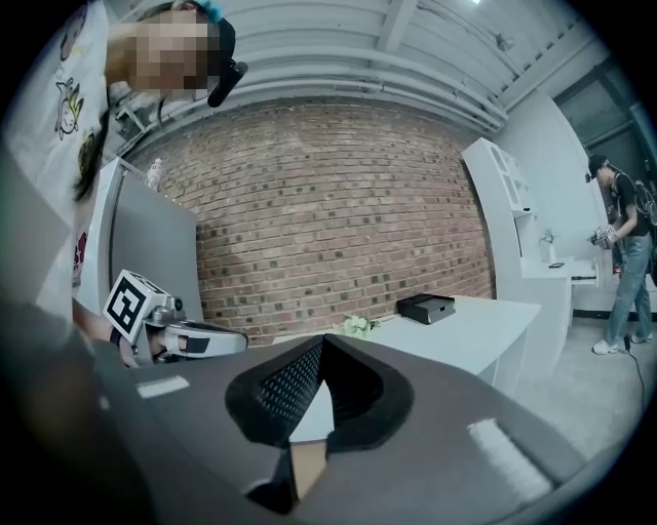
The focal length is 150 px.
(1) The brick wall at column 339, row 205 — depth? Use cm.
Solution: 87.3 cm.
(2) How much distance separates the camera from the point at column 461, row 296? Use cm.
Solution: 81.7 cm.
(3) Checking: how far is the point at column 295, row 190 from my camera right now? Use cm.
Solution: 85.6 cm.
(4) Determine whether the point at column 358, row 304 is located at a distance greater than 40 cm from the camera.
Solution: Yes.
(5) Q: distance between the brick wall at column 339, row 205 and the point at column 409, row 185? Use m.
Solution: 0.535 m.
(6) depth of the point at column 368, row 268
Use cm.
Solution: 86.3 cm.
